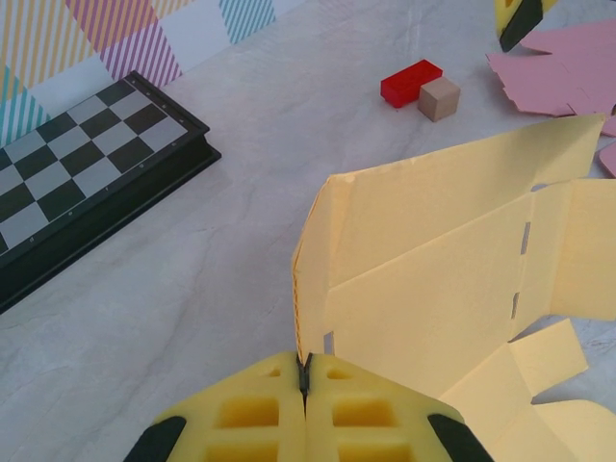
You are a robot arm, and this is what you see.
* **closer one (the spot at pixel (85,283), the spot at pixel (541,413)):** The spot at pixel (541,413).
* **closer to viewer the spot at pixel (321,280) vs the spot at pixel (191,27):** The spot at pixel (321,280).
* **distance the spot at pixel (85,283) to the spot at pixel (305,337):** 332 mm.
* **the spot at pixel (372,97) depth:** 449 mm.
* **the spot at pixel (285,421) z distance from camera:** 61 mm.
